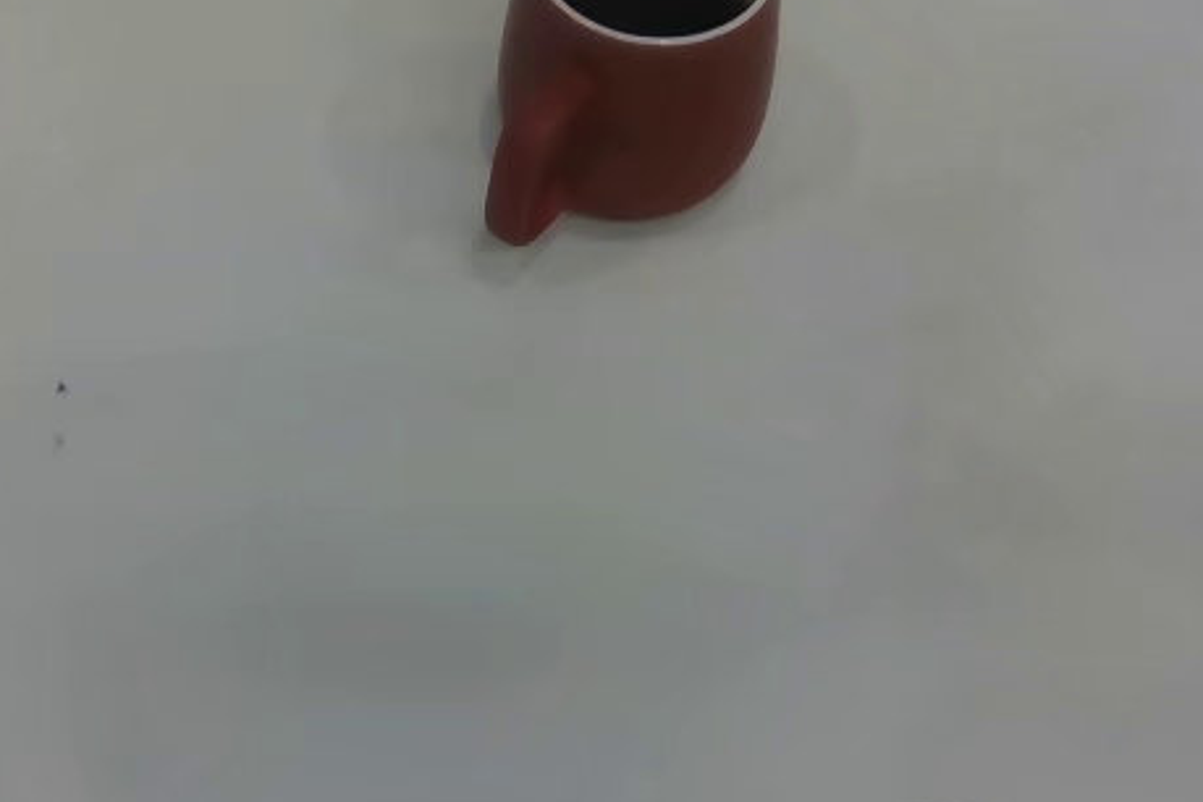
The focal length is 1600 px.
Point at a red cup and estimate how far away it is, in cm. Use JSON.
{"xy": [646, 77], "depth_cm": 50.1}
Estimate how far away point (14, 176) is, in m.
0.577
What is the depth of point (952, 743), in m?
0.488
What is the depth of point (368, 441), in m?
0.532
